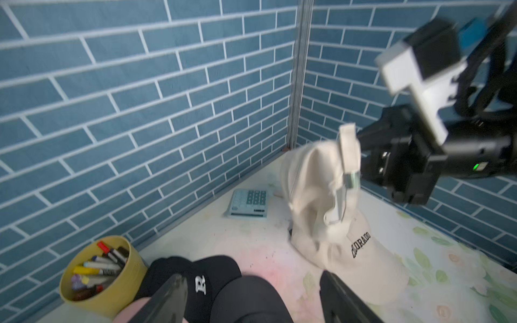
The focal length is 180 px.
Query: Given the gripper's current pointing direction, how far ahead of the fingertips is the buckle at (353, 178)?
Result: 0.119 m.
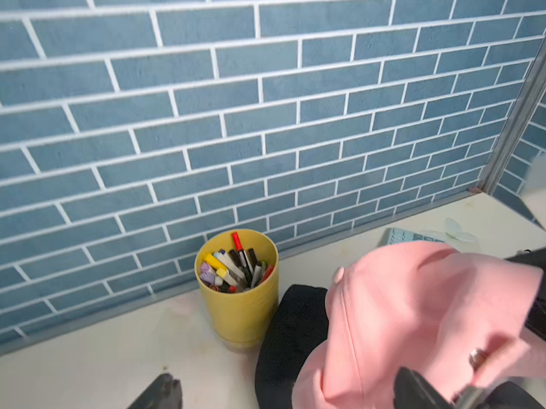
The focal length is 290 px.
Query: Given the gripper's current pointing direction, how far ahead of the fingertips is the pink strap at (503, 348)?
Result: 0.043 m.
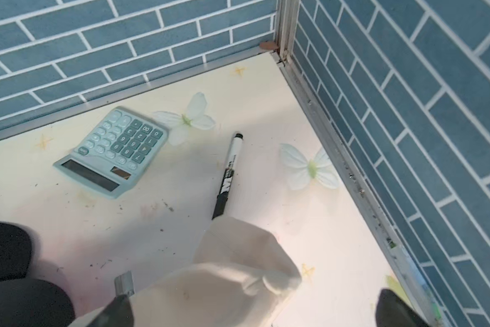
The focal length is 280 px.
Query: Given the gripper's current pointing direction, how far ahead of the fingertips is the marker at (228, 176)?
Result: 0.338 m.
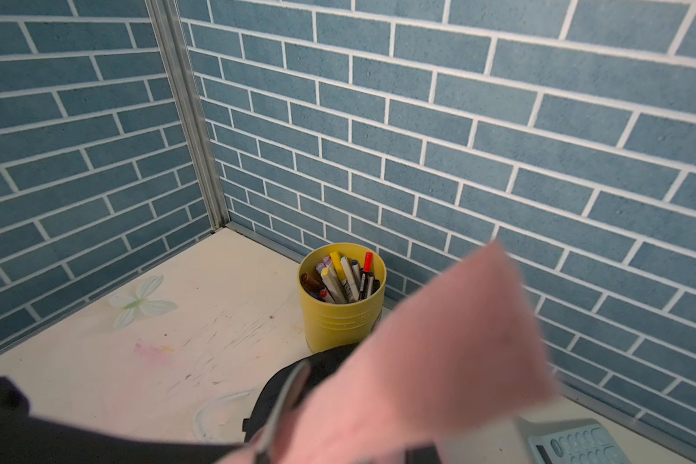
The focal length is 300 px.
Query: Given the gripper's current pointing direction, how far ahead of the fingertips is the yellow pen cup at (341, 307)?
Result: 0.223 m.
